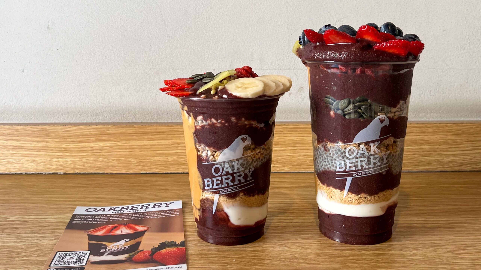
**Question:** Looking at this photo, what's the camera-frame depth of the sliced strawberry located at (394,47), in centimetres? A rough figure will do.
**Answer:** Relative to the camera, the sliced strawberry located at (394,47) sits at a depth of 54 centimetres.

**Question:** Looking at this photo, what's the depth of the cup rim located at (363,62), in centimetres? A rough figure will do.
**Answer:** Relative to the camera, the cup rim located at (363,62) sits at a depth of 55 centimetres.

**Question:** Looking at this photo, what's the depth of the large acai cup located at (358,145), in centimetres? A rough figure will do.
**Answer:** Relative to the camera, the large acai cup located at (358,145) sits at a depth of 58 centimetres.

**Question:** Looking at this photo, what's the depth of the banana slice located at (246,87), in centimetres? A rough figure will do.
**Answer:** Relative to the camera, the banana slice located at (246,87) sits at a depth of 56 centimetres.

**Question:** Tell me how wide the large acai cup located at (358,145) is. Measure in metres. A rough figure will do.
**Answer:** Width-wise, the large acai cup located at (358,145) comes in at 0.08 metres.

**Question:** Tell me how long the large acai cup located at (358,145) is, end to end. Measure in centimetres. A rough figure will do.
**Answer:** In real life, the large acai cup located at (358,145) is about 16 centimetres long.

